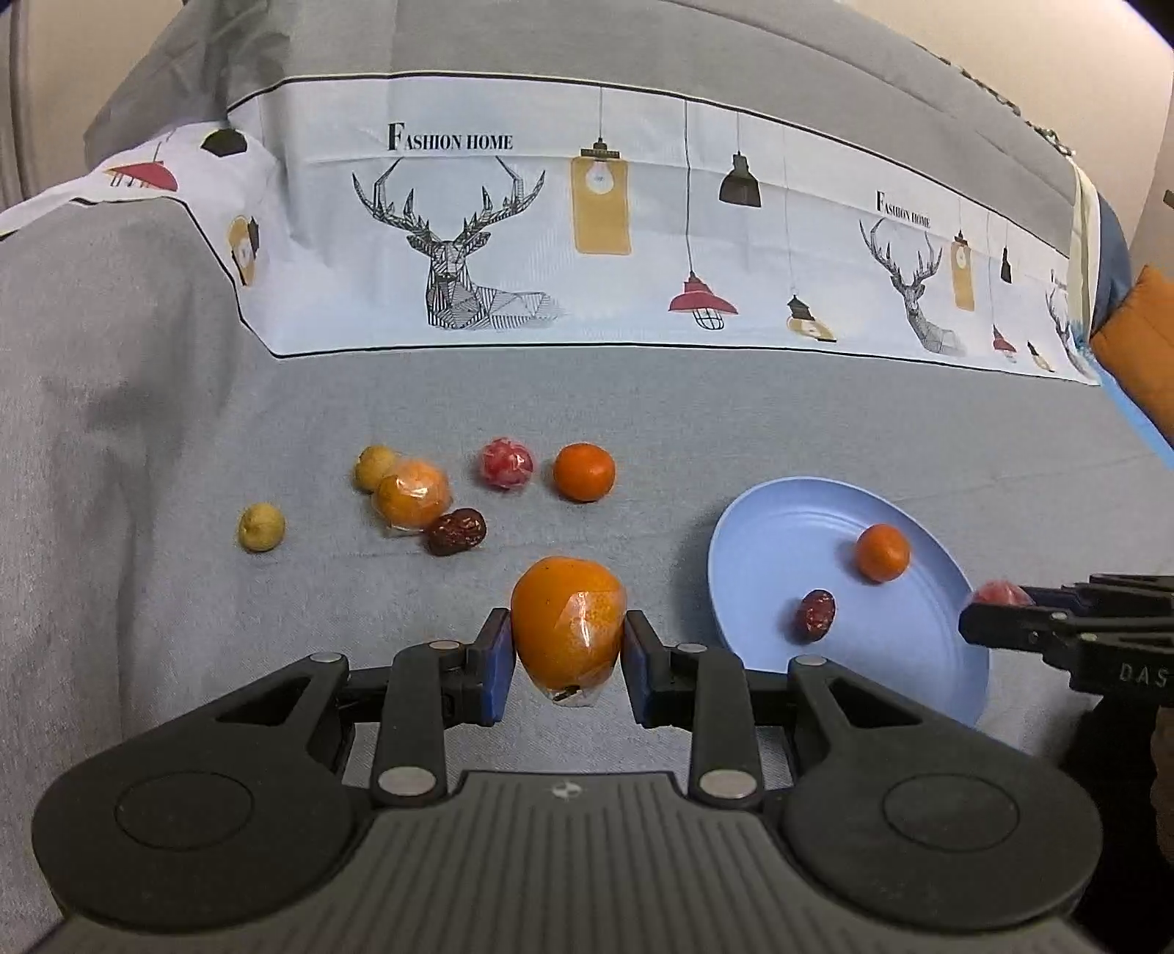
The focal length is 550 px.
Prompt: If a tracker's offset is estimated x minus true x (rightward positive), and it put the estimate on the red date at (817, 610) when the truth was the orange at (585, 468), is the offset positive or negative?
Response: positive

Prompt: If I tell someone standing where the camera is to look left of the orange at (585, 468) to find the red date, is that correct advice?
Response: no

